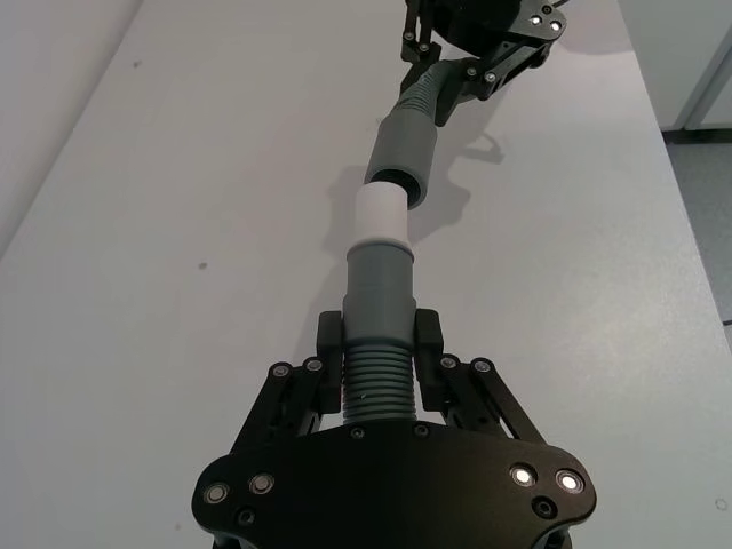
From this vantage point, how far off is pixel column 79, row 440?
~10.3 inches
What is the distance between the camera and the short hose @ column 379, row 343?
~6.1 inches
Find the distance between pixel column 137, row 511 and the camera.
~9.3 inches
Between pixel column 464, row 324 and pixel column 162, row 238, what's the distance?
~8.9 inches
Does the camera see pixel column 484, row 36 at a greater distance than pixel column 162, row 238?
nope
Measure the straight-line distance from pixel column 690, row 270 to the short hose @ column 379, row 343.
~8.6 inches
